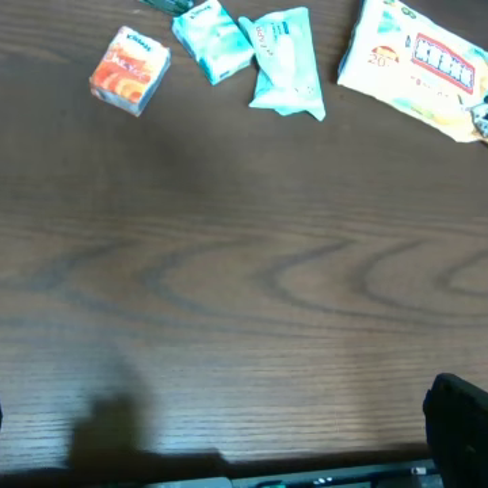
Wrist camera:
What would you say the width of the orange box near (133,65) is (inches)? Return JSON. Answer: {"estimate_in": 2.3}
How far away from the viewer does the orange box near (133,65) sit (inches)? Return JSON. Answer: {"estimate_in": 16.4}
